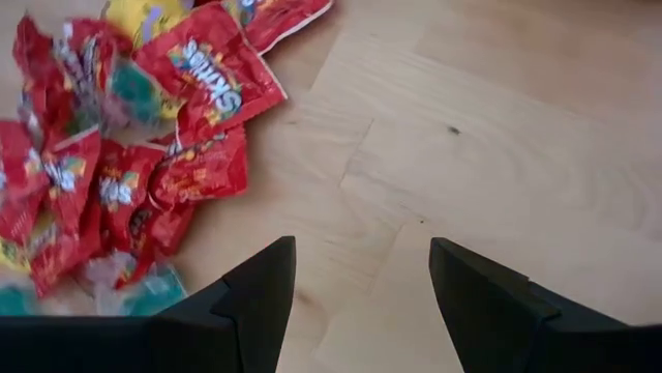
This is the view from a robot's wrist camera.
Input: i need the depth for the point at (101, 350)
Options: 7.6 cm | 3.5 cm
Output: 3.5 cm
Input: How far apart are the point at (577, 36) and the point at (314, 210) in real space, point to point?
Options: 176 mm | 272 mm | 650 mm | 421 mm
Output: 176 mm
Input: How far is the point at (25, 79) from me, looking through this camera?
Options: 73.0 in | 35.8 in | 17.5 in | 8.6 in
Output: 8.6 in
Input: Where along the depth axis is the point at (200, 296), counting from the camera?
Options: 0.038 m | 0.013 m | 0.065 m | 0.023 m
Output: 0.065 m
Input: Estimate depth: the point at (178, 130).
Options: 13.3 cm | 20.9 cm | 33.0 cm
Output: 20.9 cm
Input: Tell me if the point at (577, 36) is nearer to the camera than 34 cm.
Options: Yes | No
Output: Yes
